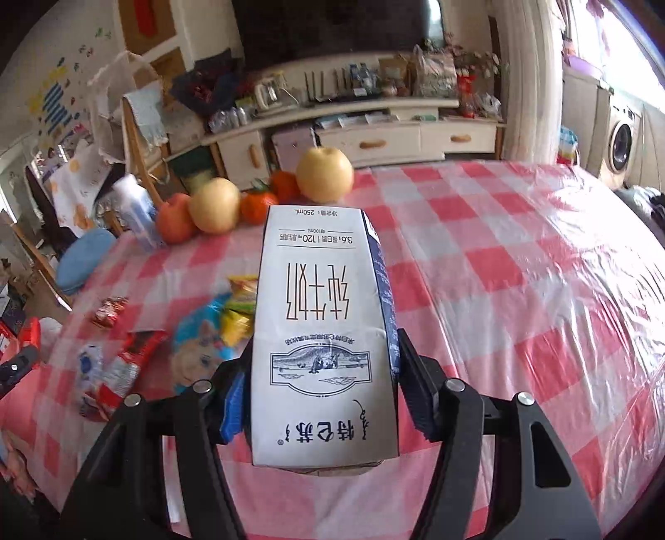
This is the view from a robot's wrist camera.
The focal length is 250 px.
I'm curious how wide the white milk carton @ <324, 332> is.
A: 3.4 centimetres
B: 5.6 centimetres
B
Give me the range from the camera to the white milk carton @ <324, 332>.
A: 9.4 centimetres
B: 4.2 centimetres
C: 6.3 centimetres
A
